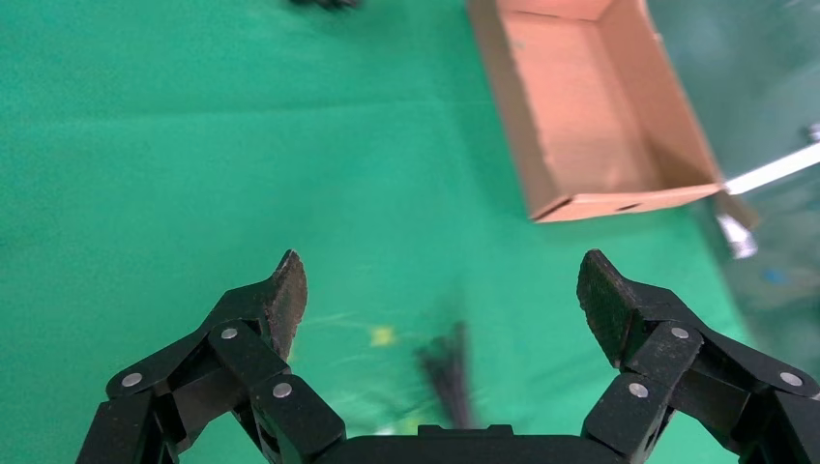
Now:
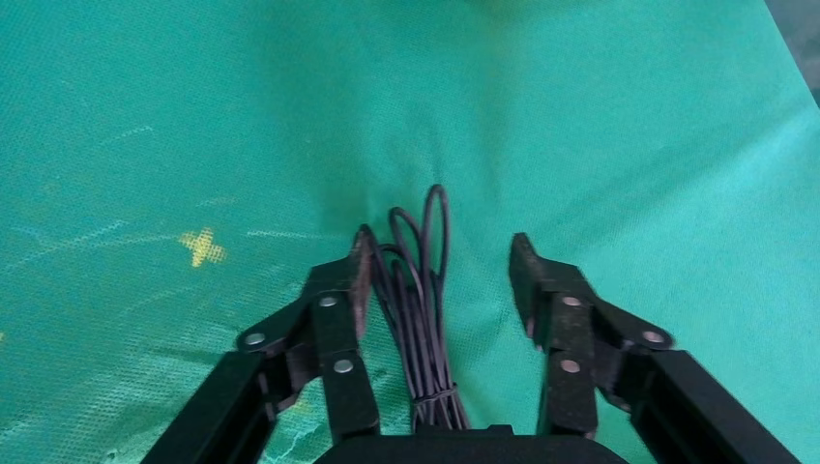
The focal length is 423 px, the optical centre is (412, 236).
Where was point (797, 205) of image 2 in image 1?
hidden
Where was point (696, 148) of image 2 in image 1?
hidden
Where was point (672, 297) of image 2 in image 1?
hidden
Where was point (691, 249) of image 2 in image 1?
hidden
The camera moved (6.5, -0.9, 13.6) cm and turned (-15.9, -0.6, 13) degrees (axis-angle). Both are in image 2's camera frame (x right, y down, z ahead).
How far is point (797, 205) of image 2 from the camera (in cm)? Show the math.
Same point in image 1: hidden, so can't triangulate
Estimated depth: about 27.5 cm
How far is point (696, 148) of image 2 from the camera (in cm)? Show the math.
Same point in image 1: hidden, so can't triangulate
Estimated depth: about 25.5 cm
